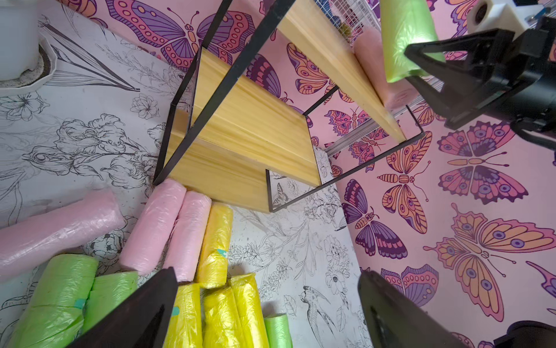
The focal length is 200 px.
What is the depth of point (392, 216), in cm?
71.3
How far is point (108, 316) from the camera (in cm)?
6.4
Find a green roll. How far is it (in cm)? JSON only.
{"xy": [49, 325], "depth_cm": 19.8}
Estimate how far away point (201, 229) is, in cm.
35.3
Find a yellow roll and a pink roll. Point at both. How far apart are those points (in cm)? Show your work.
Yellow roll: pixel (211, 276), depth ≈ 32.8 cm
Pink roll: pixel (53, 232), depth ≈ 23.1 cm
Difference in the image plane ≈ 18.7 cm
Depth difference = 32.8 − 23.1 = 9.7 cm
Distance = √(difference in the image plane² + depth difference²) = √(18.7² + 9.7²) = 21.1 cm
